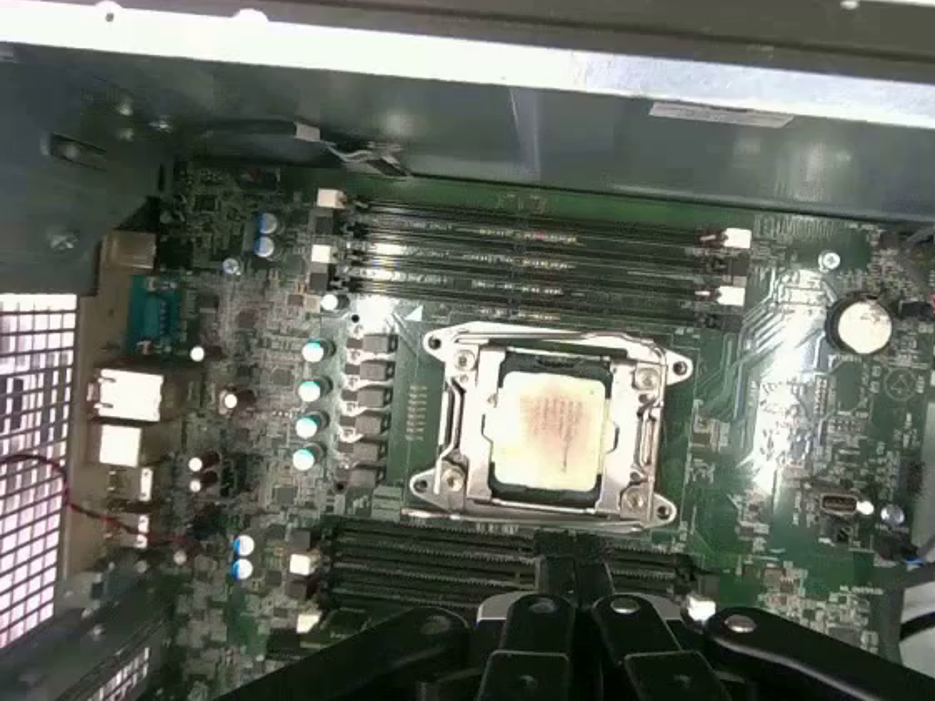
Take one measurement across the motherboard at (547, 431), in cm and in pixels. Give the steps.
Physical size ≈ 29.3 cm
Edge pixels: (184, 431), (922, 431)
Apparent size = 922 - 184 = 738 px
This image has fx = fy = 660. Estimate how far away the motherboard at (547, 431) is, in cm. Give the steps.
Distance from the camera = focal length * physical size / apparent size = 660 * 29.3 / 738 = 26.2 cm
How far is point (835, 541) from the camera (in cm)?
25.6
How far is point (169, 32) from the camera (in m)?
0.107
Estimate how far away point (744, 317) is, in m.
0.256
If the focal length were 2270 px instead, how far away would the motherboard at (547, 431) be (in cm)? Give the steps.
Distance from the camera = focal length * physical size / apparent size = 2270 * 29.3 / 738 = 90.1 cm
